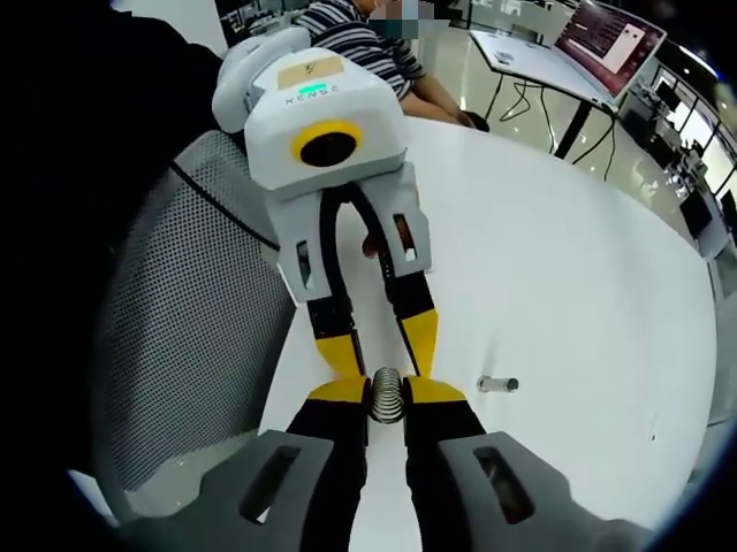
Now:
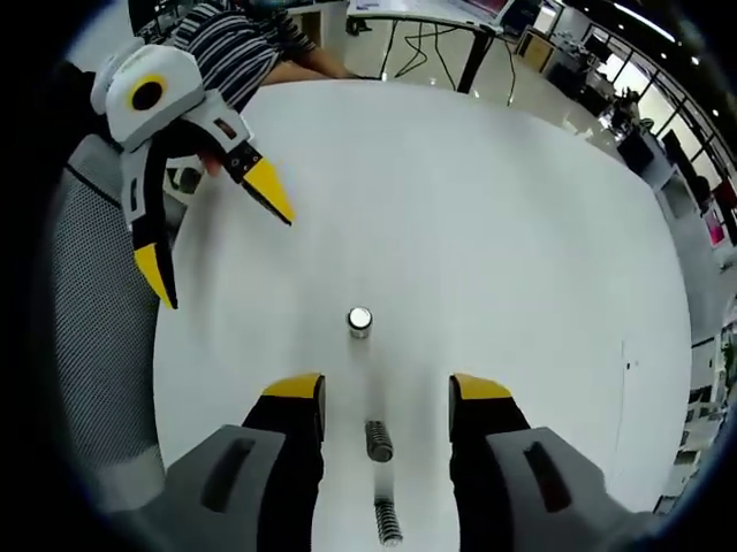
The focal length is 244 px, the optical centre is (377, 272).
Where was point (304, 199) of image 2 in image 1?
[461, 268]
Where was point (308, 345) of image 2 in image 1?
hidden
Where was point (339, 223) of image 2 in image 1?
[490, 299]
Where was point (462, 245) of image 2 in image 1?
[573, 332]
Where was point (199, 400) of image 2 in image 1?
hidden
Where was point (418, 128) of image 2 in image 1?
[548, 206]
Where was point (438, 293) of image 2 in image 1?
[552, 371]
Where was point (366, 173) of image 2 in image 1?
[512, 251]
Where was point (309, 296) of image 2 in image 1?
[462, 363]
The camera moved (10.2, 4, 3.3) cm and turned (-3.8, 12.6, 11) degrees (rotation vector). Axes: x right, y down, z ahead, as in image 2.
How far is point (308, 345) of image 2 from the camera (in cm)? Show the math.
In image 1: hidden, so can't triangulate
Estimated depth ≈ 18.1 cm
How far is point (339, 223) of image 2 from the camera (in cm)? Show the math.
In image 1: (490, 299)
Lens distortion: too large to triangulate
Estimated depth ≈ 22.3 cm
